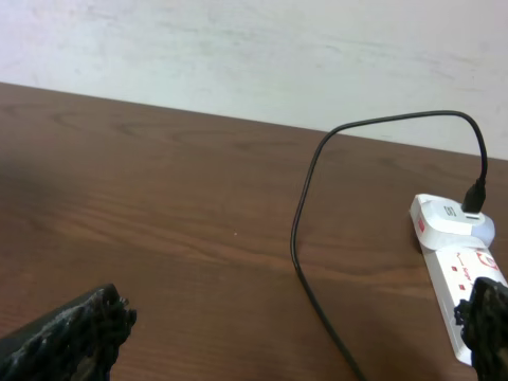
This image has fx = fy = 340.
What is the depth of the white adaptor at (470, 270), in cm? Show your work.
True span ≈ 6.3 cm
Opposite edges: (433, 283), (495, 263)
Apparent span = sqrt((495 - 433)^2 + (283 - 263)^2) = 65 px
Distance from the camera = focal length * true span / apparent span = 340 * 6.3 / 65 = 33.0 cm
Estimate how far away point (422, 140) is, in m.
0.60
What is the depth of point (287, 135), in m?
0.58
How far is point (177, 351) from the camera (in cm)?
24.8
